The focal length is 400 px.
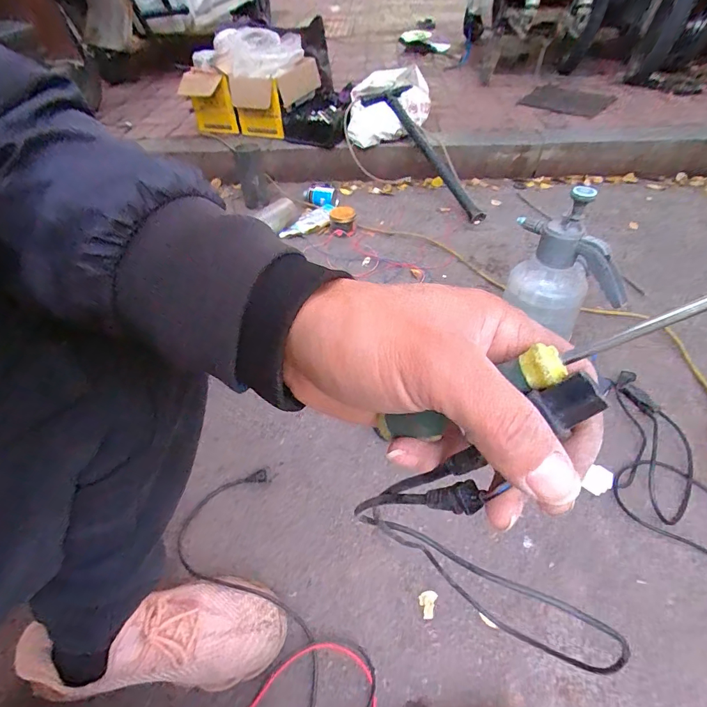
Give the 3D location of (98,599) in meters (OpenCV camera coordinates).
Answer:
(-0.238, 0.230, 0.375)

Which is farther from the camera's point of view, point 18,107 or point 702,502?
point 702,502

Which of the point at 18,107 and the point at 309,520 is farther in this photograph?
the point at 309,520

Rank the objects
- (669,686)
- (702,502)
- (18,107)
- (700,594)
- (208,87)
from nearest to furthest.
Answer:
(18,107), (669,686), (700,594), (702,502), (208,87)

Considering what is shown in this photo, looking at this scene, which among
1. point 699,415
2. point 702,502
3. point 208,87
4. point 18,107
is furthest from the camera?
point 208,87

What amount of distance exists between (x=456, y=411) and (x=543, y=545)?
57.5 cm

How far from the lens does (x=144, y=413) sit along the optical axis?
271 millimetres

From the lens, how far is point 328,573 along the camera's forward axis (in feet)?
1.864

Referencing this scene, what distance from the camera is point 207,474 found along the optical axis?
27.33 inches

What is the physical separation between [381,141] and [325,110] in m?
0.250

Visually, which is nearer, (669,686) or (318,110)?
(669,686)

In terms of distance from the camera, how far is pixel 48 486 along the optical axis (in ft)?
0.859

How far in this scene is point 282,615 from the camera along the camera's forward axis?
50.1cm

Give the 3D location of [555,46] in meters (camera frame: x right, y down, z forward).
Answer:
(0.960, -1.455, 1.907)

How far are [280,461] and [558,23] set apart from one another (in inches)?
81.67

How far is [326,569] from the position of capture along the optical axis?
0.572 meters

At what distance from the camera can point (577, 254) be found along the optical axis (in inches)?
27.77

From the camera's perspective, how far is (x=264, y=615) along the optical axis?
1.610 feet

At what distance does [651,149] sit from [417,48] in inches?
49.88

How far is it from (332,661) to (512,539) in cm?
29.9

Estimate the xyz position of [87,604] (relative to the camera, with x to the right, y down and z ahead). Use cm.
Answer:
(-24.8, 23.4, 37.4)

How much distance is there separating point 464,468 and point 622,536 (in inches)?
22.98

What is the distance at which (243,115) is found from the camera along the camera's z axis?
4.779ft
